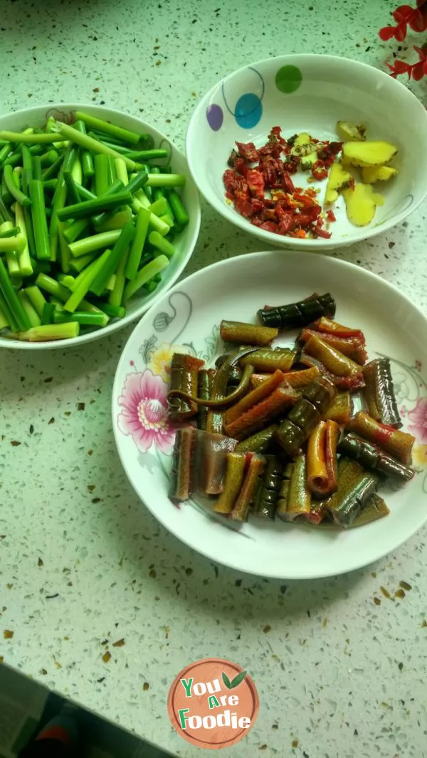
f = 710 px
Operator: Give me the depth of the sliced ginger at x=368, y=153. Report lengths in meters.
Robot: 0.530 m
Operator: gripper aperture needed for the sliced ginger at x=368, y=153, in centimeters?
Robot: 1.9 cm
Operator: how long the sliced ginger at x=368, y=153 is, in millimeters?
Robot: 40 mm
